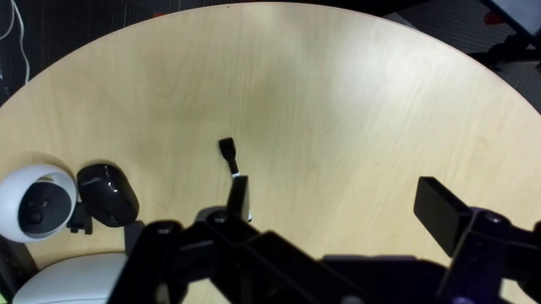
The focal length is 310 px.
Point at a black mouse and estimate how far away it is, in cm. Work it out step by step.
Position in the image: (106, 191)
Edges: (91, 165), (123, 226)
Span in the image = sqrt((123 - 91)**2 + (226 - 165)**2) = 69 px
Physical span ~ 9.3 cm
Distance = focal length * physical span / span in the image = 310 * 9.3 / 69 = 41.8 cm
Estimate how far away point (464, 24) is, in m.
1.055
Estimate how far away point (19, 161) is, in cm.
41.3
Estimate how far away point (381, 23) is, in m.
0.361
